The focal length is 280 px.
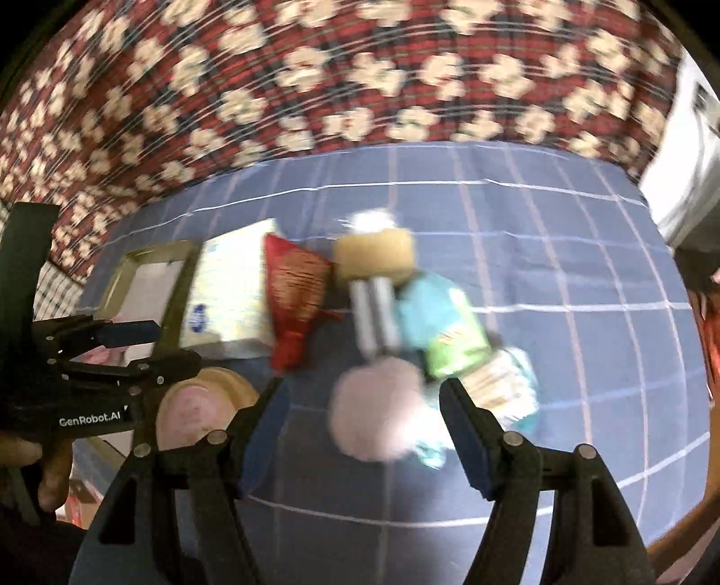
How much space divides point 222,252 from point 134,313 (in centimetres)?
21.4

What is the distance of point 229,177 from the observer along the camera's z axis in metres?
0.41

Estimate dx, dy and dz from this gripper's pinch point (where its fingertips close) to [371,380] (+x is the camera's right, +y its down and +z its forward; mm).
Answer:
(4, 9, 44)

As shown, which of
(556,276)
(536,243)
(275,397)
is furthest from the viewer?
(536,243)

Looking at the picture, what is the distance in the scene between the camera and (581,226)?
257mm

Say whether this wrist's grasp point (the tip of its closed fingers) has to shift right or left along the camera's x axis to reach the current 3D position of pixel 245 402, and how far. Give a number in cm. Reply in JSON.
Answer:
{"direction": "left", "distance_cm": 9.2}

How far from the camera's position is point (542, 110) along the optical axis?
0.27m

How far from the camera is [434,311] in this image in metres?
0.20

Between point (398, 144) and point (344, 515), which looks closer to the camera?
point (344, 515)

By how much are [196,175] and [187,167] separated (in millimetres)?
29

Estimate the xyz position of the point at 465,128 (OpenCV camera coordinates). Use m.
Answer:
(0.160, -0.283, 0.341)

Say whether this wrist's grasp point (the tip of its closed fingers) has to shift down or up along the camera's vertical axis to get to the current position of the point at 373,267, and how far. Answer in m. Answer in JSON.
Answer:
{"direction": "up", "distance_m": 0.069}

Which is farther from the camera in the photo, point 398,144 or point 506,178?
point 398,144

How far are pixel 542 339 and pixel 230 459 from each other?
250 millimetres

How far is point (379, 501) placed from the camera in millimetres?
179

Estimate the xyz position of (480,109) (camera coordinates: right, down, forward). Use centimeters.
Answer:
(17.5, -29.8, 30.4)

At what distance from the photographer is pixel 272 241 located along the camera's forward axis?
0.23 m

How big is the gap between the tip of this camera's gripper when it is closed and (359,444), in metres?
0.05

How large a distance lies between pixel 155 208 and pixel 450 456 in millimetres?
677

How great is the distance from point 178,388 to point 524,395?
0.889 feet

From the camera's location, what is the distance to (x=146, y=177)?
1.248ft

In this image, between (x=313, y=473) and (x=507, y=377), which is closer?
(x=507, y=377)

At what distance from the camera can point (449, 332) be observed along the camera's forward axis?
20.3 centimetres

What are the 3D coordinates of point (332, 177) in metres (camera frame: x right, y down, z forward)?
(-0.043, -0.186, 0.357)

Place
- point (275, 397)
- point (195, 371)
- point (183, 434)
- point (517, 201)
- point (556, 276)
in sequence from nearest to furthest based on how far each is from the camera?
point (275, 397), point (195, 371), point (183, 434), point (556, 276), point (517, 201)

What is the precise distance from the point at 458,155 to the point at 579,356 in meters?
0.32

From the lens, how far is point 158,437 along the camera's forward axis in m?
0.17
